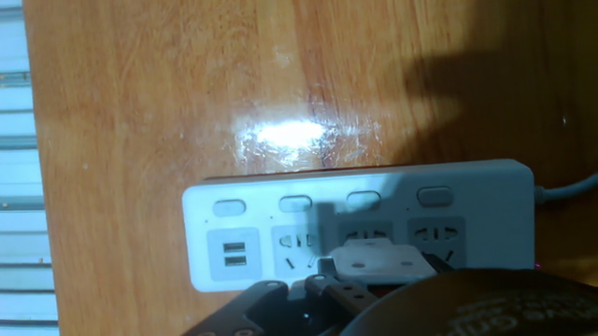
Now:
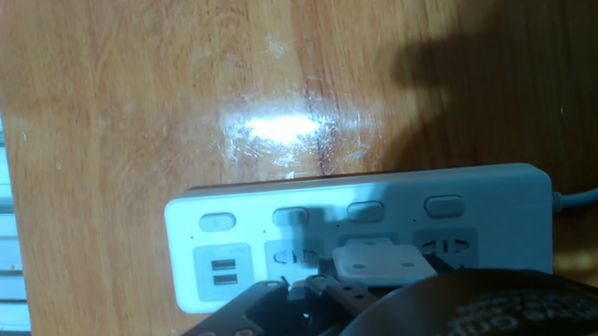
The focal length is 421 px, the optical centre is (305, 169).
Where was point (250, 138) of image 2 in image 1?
[259, 140]
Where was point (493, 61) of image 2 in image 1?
[478, 67]
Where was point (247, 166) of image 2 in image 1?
[255, 165]
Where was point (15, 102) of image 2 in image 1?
[47, 108]
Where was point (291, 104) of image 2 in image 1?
[295, 108]
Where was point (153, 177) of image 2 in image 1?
[171, 176]
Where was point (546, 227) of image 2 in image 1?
[527, 216]
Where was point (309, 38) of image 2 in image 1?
[312, 49]
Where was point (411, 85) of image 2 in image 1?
[404, 90]
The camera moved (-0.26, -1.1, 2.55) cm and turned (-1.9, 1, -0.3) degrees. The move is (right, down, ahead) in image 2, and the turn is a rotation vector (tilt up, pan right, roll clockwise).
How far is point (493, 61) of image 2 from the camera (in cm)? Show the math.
Same point in image 1: (478, 67)
Lens distortion: small
Corrected for the turn = (478, 67) rotated by (1.9, -1, 0.3) degrees = (471, 54)
Shift in x = 471 - 493 = -22 px
Pixels from centre = 471 - 305 = 166 px
Depth = (focal length * move right - pixels from centre * move ahead) / shift = (421 * (-0.26) - 166 * 2.55) / (-22) = (-109.46 - 423.3) / (-22) = -532.76 / (-22) = 24.2 cm
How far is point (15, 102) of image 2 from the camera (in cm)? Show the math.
Same point in image 1: (47, 108)
Lens distortion: small
Corrected for the turn = (47, 108) rotated by (1.9, -1, 0.3) degrees = (36, 92)
Shift in x = 36 - 15 = 21 px
Pixels from centre = 36 - 305 = -269 px
Depth = (focal length * move right - pixels from centre * move ahead) / shift = (421 * (-0.26) - (-269) * 2.55) / 21 = (-109.46 - (-685.95)) / 21 = 576.49 / 21 = 27.5 cm
